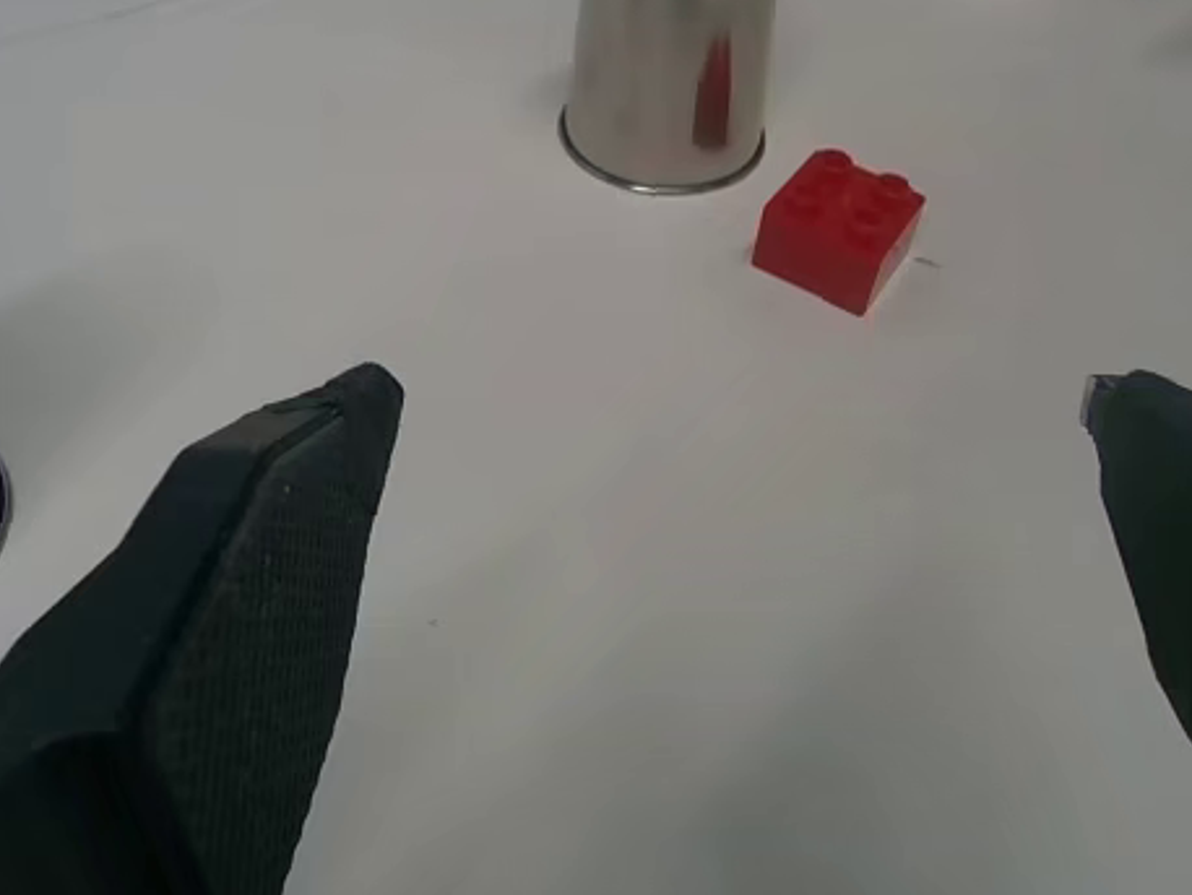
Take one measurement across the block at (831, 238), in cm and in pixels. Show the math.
Actual size ≈ 3.4 cm
Edges: (807, 290), (865, 168)
Size in the image = √((865 − 807)² + (290 − 168)²) = 135 px
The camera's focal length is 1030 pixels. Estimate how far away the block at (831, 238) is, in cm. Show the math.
Distance = focal length × actual size ÷ size in the image = 1030 × 3.4 ÷ 135 = 25.9 cm
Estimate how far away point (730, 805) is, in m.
0.154
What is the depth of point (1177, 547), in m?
0.084
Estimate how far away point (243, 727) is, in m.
0.066
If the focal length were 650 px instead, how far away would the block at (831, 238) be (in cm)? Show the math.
Distance = focal length × actual size ÷ size in the image = 650 × 3.4 ÷ 135 = 16.4 cm
